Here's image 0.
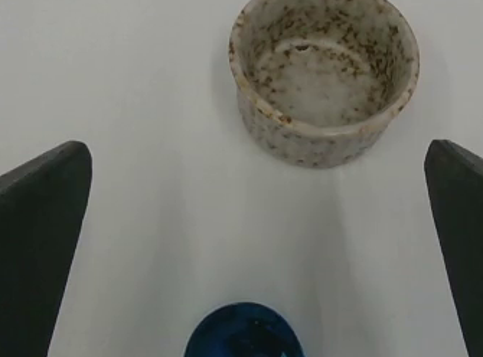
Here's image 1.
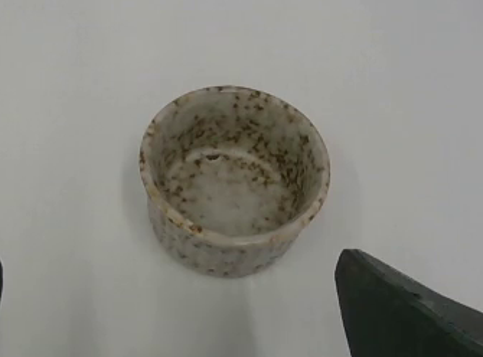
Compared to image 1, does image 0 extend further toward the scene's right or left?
left
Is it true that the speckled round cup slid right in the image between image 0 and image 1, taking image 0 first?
no
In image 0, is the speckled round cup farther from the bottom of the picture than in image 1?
yes
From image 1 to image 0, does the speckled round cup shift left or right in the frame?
right
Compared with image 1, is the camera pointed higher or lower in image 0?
lower
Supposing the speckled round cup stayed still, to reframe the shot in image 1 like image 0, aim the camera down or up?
down
